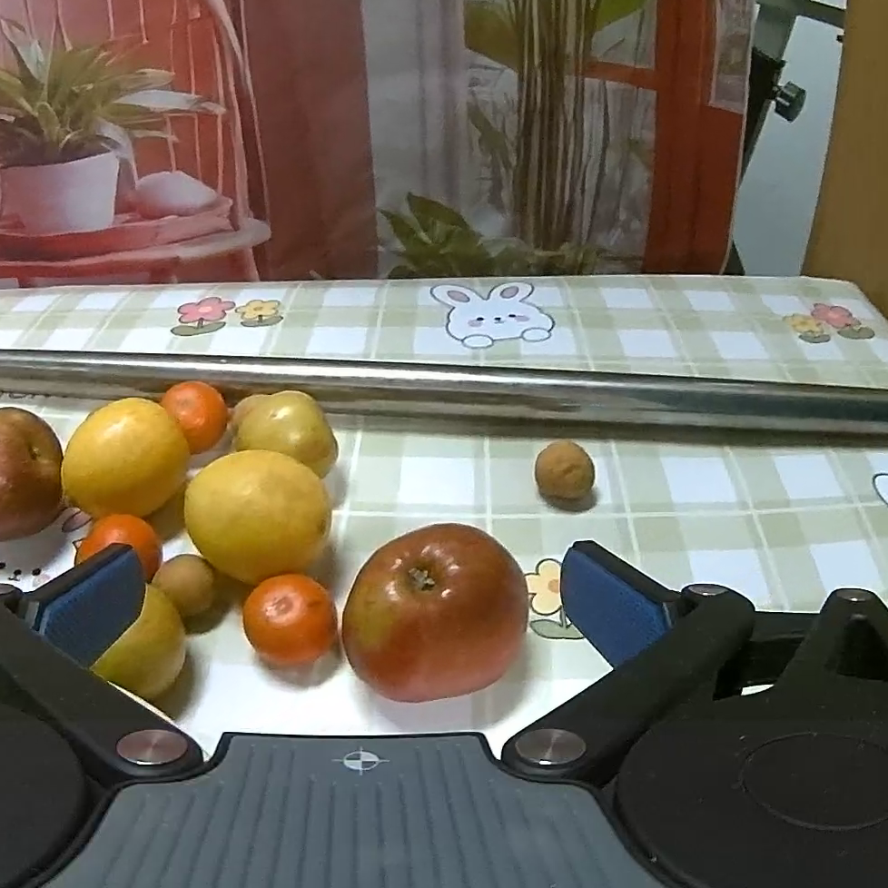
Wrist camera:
- Ranking the brown fruit at column 3, row 461 and the long metal rod at column 350, row 388 by distance from the camera, which comes out farther? Answer in JSON.
- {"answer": "long metal rod"}
- Any idea how wide the red apple at column 437, row 613 is (centimeters)? No need to be exact. Answer in JSON.
- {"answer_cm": 6}
- How far does the red apple at column 437, row 613 lie from the point of view of this shot (centimeters)? No need to be exact. Answer in JSON.
- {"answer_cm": 21}
